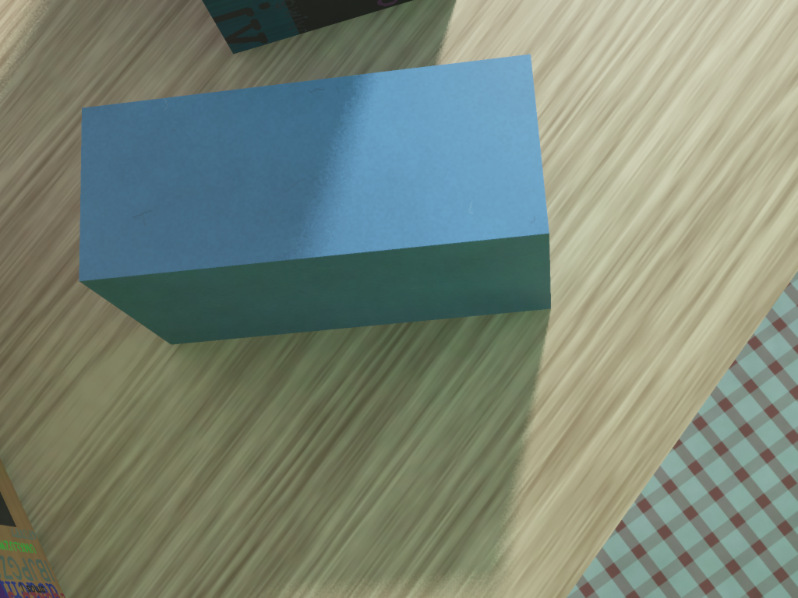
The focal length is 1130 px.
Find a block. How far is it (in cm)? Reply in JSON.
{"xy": [319, 203], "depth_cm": 22.2}
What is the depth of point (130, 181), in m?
0.229
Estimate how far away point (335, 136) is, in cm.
22.5
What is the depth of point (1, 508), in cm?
25.9
